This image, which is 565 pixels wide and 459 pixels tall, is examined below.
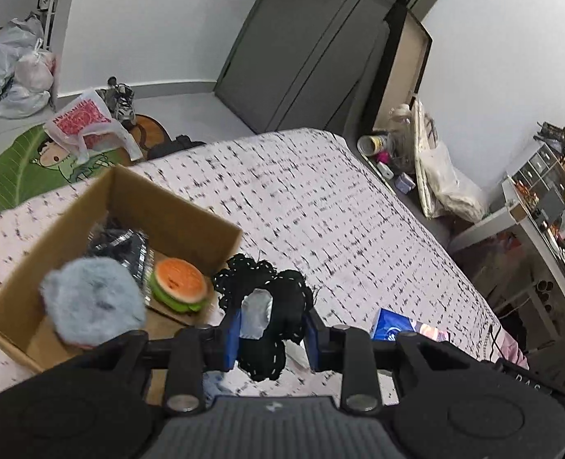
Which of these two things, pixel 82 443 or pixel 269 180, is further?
pixel 269 180

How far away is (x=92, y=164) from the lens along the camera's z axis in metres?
0.880

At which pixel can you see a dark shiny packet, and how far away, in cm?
(120, 246), 27.1 cm

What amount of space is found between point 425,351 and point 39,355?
303 millimetres

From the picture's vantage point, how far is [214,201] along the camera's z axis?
1.412 feet

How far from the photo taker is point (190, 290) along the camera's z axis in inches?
11.19

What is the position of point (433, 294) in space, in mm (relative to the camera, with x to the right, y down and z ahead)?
(292, 123, 528)

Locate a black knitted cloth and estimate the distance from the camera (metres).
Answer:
(264, 291), 0.144 metres

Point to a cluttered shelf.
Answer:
(555,213)

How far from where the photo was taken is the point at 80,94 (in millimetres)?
979

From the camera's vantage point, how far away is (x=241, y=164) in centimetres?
50.4

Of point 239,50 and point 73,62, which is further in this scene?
point 239,50

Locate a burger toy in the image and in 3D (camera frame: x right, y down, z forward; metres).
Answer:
(178, 283), at (-0.101, 0.052, 0.281)

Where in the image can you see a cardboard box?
(169, 209)

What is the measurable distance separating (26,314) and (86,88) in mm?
1236

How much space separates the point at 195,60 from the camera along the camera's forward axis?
52.49 inches

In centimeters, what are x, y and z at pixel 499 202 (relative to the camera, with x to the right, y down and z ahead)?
(76.4, -10.2, 87.2)

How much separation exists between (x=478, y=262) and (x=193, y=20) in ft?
5.040

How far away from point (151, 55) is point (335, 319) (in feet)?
4.419

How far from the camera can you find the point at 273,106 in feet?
4.667

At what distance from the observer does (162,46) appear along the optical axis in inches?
44.41

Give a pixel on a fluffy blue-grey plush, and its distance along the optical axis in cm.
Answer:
(92, 299), 20.4 cm

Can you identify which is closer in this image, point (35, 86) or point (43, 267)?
point (43, 267)
